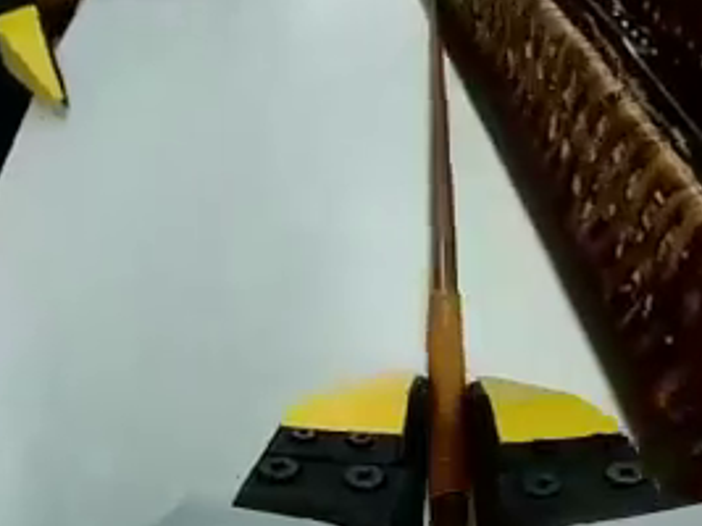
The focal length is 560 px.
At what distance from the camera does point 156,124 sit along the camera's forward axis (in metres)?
0.20

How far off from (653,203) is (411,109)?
110mm

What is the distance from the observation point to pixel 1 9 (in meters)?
0.19

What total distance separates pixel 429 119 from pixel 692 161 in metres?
0.10

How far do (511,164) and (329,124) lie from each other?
0.07m

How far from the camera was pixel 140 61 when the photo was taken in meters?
0.23

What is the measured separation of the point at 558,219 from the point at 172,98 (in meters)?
0.15

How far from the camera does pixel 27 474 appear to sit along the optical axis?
120 millimetres

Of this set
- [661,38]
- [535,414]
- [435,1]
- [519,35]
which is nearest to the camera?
[535,414]

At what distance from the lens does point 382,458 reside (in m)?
0.09

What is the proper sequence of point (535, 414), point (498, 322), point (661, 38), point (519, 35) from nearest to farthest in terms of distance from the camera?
point (535, 414) → point (498, 322) → point (519, 35) → point (661, 38)

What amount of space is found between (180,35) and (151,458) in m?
0.19

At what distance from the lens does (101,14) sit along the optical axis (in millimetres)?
258

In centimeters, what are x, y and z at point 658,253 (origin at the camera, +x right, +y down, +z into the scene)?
(6.6, 0.0, 10.9)

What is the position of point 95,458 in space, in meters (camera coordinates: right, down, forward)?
(-0.064, 0.052, 0.124)

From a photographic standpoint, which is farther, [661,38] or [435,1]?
[435,1]

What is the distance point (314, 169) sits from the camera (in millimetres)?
182

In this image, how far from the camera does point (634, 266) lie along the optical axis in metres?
0.12

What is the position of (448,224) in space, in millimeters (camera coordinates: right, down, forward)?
(28, -11, 160)

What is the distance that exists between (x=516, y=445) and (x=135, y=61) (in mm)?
221

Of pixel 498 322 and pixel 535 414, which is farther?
pixel 498 322

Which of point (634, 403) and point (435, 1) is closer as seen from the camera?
point (634, 403)

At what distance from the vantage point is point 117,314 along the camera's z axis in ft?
0.49
